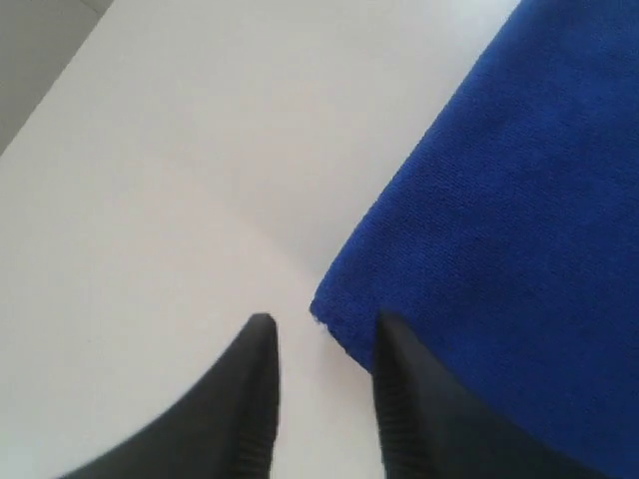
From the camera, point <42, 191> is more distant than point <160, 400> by 0.087 m.
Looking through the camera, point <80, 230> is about 0.297 m away.
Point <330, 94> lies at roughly 0.250 m from the camera.
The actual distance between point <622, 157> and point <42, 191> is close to 0.323 m.
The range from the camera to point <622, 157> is 0.174 m.
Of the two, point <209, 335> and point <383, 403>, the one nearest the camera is point <383, 403>.
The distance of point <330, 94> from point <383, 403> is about 0.180 m.
